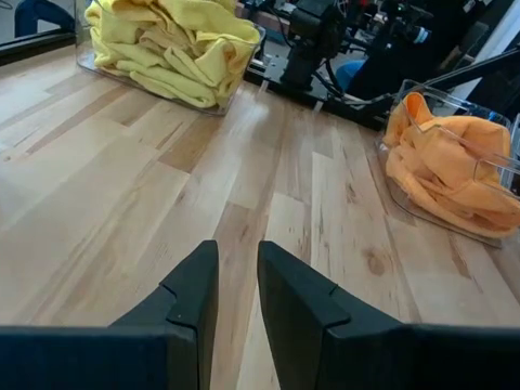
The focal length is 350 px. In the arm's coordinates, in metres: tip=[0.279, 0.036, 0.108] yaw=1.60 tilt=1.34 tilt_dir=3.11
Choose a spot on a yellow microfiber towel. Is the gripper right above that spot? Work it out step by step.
Yellow microfiber towel: at (183, 37)
Going straight down, the gripper lands: below the image
Error right in the image ~ -0.044 m
Error up in the image ~ 0.414 m
Image right, in the arm's axes = (cos(yaw), sin(yaw)) = (cos(1.60), sin(1.60)) = (-0.029, 1.000)
Image up, in the arm's axes = (-sin(yaw), cos(yaw)) = (-1.000, -0.029)
Move = error right * image right + error up * image up = -0.044 * (-0.029, 1.000) + 0.414 * (-1.000, -0.029) = (-0.413, -0.056) m
New position = tip + move = (0.279, 0.036) + (-0.413, -0.056) = (-0.134, -0.020) m
Length of the move = sqrt((-0.413)**2 + (-0.056)**2) = 0.417 m
Lined up (within 0.02 m)? 0.417 >= 0.02, so no
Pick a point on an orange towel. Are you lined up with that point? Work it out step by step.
Orange towel: at (441, 168)
Going straight down, the gripper lands: below the image
Error right in the image ~ 0.286 m
Error up in the image ~ 0.283 m
Image right, in the arm's axes = (cos(yaw), sin(yaw)) = (cos(1.60), sin(1.60)) = (-0.029, 1.000)
Image up, in the arm's axes = (-sin(yaw), cos(yaw)) = (-1.000, -0.029)
Move = error right * image right + error up * image up = 0.286 * (-0.029, 1.000) + 0.283 * (-1.000, -0.029) = (-0.291, 0.278) m
New position = tip + move = (0.279, 0.036) + (-0.291, 0.278) = (-0.012, 0.314) m
Length of the move = sqrt((-0.291)**2 + 0.278**2) = 0.402 m
Lined up (within 0.02 m)? 0.402 >= 0.02, so no
